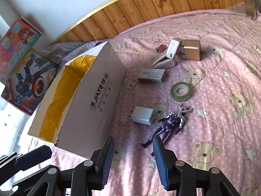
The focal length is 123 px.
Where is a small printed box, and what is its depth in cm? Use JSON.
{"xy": [151, 75], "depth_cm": 30.6}
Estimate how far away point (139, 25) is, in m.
0.595
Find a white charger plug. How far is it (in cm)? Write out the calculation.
Position in the image: (143, 115)
Edge pixels: (132, 113), (154, 117)
Size in the image = √((154 − 132)² + (117 − 113)²) = 22 px
Physical size ≈ 4.7 cm
Depth = focal length × physical size / size in the image = 123 × 4.7 / 22 = 26.3 cm
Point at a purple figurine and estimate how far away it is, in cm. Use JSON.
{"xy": [168, 126], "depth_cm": 21.7}
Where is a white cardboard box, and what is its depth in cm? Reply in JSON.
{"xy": [102, 103], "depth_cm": 28.8}
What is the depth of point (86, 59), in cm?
39.0
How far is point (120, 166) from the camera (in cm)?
22.4
